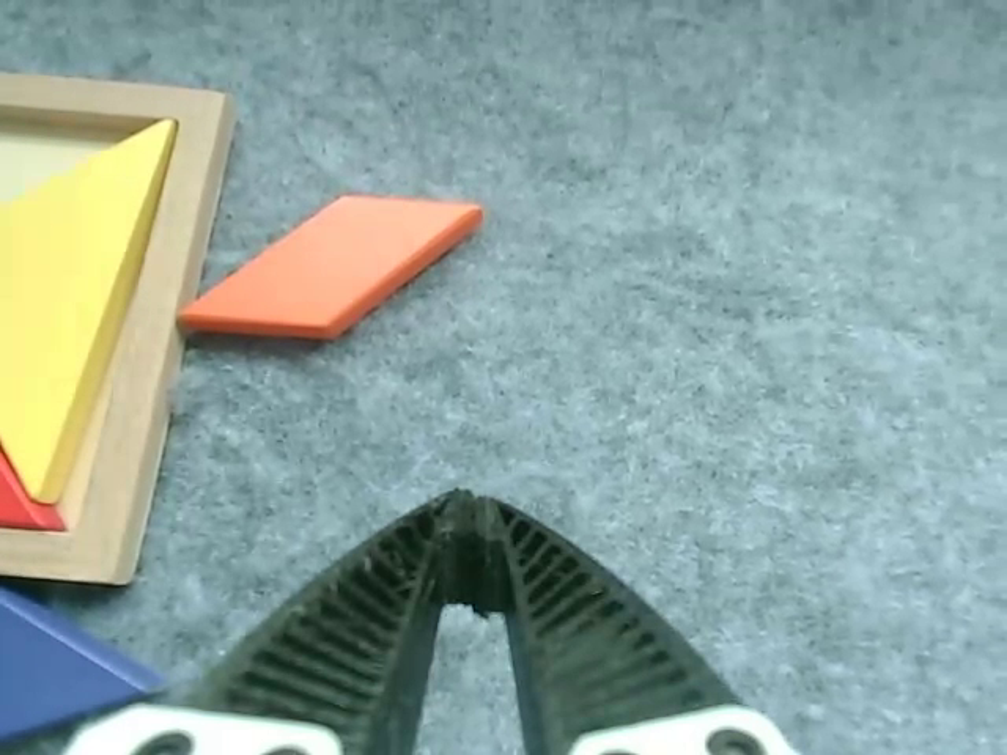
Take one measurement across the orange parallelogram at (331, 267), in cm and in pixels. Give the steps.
True size ≈ 2.7 cm
Edge pixels: (302, 224), (365, 316)
Size in the image = √((365 - 302)² + (316 - 224)²) = 112 px
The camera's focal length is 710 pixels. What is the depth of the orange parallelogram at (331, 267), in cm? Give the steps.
Depth = focal length · true size / size in the image = 710 · 2.7 / 112 = 17.1 cm
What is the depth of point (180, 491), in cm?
16.0
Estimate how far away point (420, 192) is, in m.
0.185
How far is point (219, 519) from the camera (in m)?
0.159
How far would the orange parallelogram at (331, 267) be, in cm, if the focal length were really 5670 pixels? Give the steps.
Depth = focal length · true size / size in the image = 5670 · 2.7 / 112 = 136.7 cm
